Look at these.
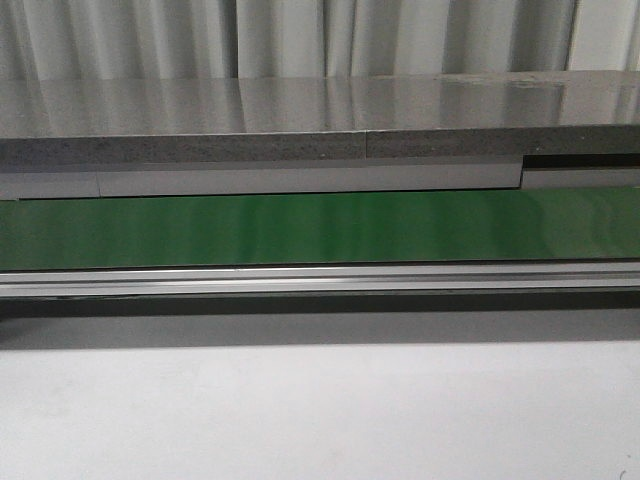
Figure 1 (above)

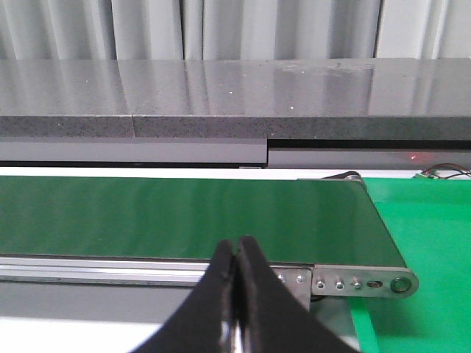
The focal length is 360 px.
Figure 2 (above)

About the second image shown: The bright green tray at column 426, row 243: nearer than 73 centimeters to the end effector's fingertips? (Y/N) Y
